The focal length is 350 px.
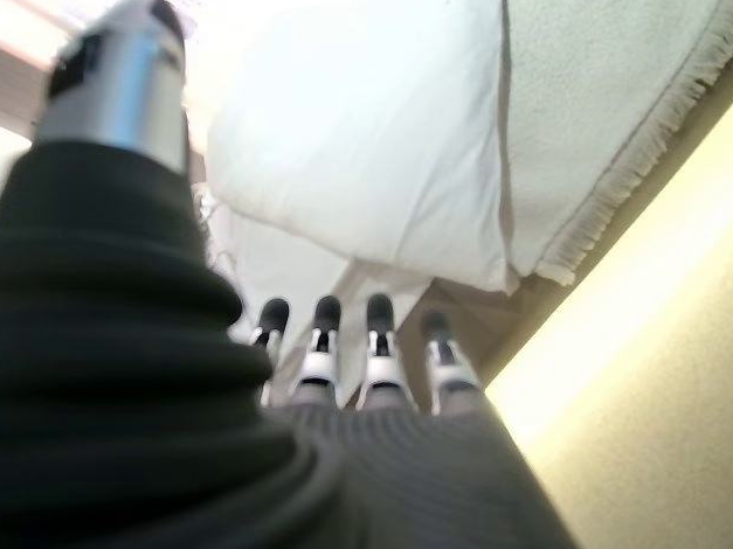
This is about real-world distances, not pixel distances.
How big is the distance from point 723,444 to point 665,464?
7.5cm

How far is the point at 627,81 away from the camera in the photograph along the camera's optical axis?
0.47 meters

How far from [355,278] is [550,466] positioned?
467mm

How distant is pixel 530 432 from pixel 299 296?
1.714 feet

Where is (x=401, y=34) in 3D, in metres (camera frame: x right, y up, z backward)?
(0.056, 0.398, -0.591)

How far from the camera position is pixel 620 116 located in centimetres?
47.9

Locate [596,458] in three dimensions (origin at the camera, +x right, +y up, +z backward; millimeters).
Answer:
(364, -293, -586)

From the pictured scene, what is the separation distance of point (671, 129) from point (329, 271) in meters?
0.55

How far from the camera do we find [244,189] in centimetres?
92.3

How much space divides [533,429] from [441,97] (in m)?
0.59

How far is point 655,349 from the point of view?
1.912 feet

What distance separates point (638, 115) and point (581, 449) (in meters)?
0.51

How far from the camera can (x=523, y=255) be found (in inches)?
20.77

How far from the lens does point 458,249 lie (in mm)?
505

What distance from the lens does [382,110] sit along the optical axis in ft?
1.91

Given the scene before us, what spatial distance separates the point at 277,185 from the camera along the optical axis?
77.0 cm

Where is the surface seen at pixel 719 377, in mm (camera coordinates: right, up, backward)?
(489, -144, -518)

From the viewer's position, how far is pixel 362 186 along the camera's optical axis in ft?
1.89
